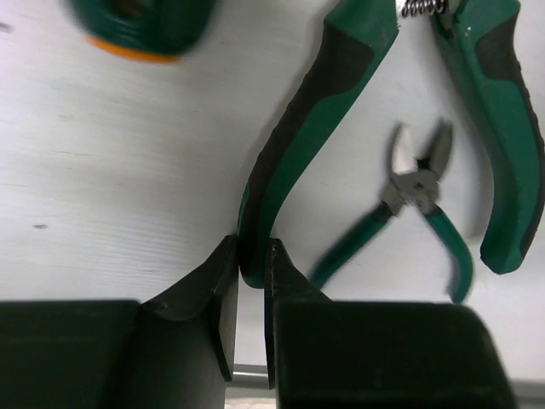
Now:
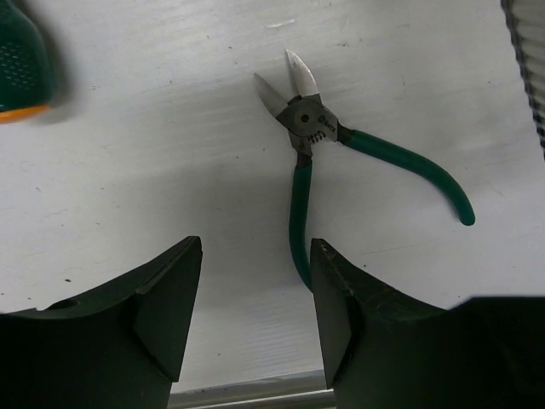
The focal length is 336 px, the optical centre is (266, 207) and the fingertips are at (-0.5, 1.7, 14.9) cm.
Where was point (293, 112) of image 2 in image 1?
[413, 177]
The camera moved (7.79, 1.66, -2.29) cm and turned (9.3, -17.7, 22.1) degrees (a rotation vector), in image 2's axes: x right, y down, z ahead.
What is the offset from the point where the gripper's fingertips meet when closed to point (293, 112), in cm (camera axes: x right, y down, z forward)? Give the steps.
Match in image 1: (413, 177)
Lens distortion: small
Without the rotation = (413, 177) rotated by (-9.3, 17.7, -22.1) degrees = (537, 145)
Parallax in x = 537 - 293 = 244 px
Pixels from centre = 537 - 266 = 271 px
Depth = (focal length * move right - pixels from centre * move ahead) / parallax = (336 * 7.79 - 271 * (-2.29)) / 244 = (2617.44 - (-620.59)) / 244 = 3238.03 / 244 = 13.3 cm
Right of the camera = (x - centre x) * depth / focal length = (293 - 266) * 13.3 / 336 = 1.1 cm
Down from the camera = (y - centre y) * depth / focal length = (112 - 207) * 13.3 / 336 = -3.8 cm
From the fingertips = (right, down, depth) - fingertips = (1.1, -3.8, 13.3) - (-0.5, 1.7, 14.9) = (1.6, -5.5, -1.6) cm
Between the fingers? no
